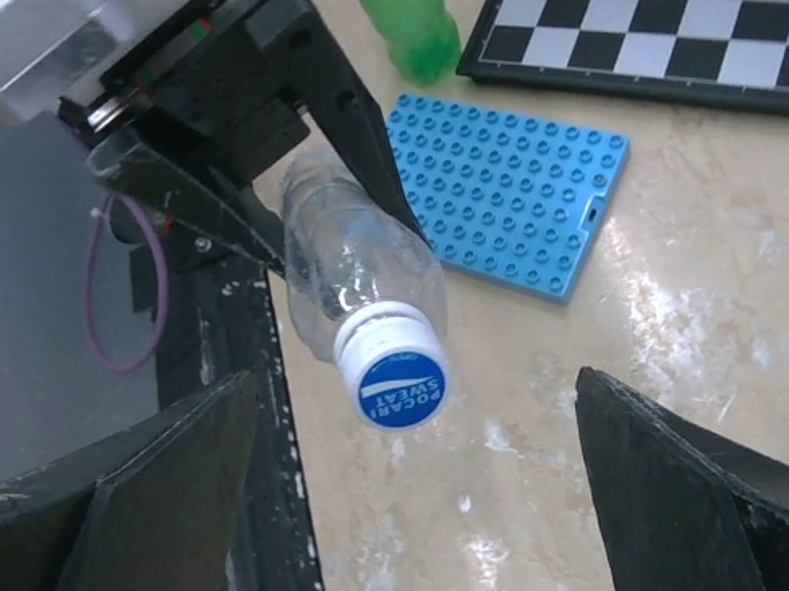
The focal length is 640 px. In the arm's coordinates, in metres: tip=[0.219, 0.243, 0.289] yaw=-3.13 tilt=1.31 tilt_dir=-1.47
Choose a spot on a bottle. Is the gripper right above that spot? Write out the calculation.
Bottle: at (365, 280)
Spot straight below the gripper: (450, 414)
Gap right in the picture ≈ -0.026 m
Gap up in the picture ≈ 0.045 m
Picture right, in the arm's axes = (cos(yaw), sin(yaw)) = (cos(-3.13), sin(-3.13)) = (-1.000, -0.012)
Picture up, in the arm's axes = (-sin(yaw), cos(yaw)) = (0.012, -1.000)
Move = gap right × picture right + gap up × picture up = -0.026 × (-1.000, -0.012) + 0.045 × (0.012, -1.000) = (0.027, -0.045) m
New position = tip + move = (0.219, 0.243) + (0.027, -0.045) = (0.246, 0.198) m
Length of the move = √(0.027² + (-0.045)²) = 0.052 m
Lined up (within 0.02 m)? 0.052 ≥ 0.02, so no
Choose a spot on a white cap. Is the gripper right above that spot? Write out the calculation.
White cap: at (391, 358)
Spot straight below the gripper: (450, 414)
Gap right in the picture ≈ -0.011 m
Gap up in the picture ≈ 0.012 m
Picture right, in the arm's axes = (cos(yaw), sin(yaw)) = (cos(-3.13), sin(-3.13)) = (-1.000, -0.012)
Picture up, in the arm's axes = (-sin(yaw), cos(yaw)) = (0.012, -1.000)
Move = gap right × picture right + gap up × picture up = -0.011 × (-1.000, -0.012) + 0.012 × (0.012, -1.000) = (0.011, -0.012) m
New position = tip + move = (0.219, 0.243) + (0.011, -0.012) = (0.230, 0.231) m
Length of the move = √(0.011² + (-0.012)²) = 0.016 m
Lined up (within 0.02 m)? 0.016 < 0.02, so yes
